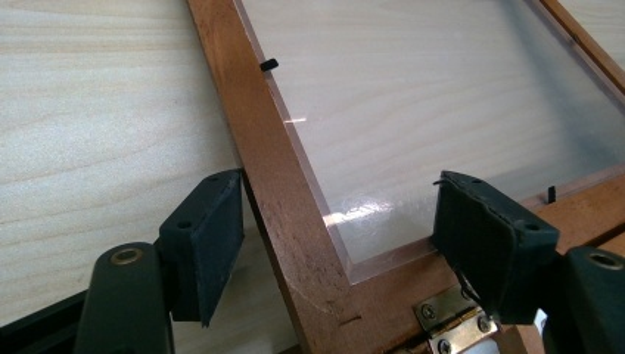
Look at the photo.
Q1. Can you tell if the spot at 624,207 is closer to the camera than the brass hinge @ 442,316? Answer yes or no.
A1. no

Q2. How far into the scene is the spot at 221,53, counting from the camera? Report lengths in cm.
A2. 11.3cm

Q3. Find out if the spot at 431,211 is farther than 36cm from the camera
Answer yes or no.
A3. no

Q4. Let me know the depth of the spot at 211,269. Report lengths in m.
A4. 0.071m

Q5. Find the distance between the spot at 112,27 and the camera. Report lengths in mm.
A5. 131mm

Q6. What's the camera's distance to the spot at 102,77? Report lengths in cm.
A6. 12.3cm

